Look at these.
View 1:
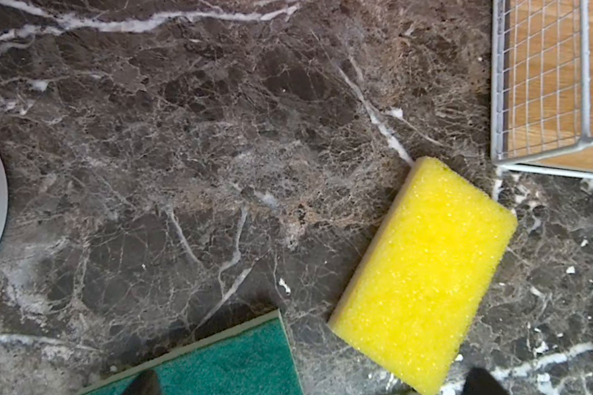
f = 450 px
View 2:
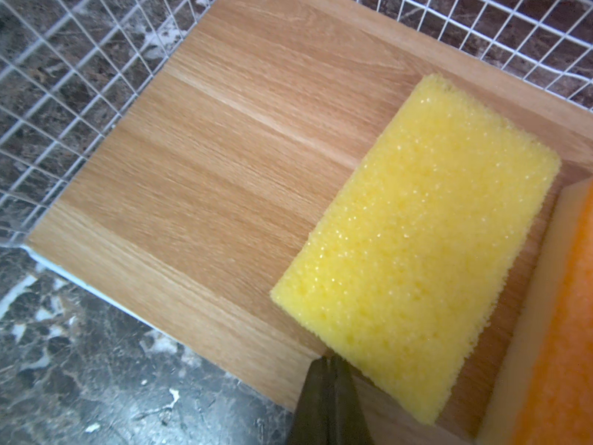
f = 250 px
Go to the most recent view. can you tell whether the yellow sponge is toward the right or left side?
Right.
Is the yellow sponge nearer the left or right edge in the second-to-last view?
Right.
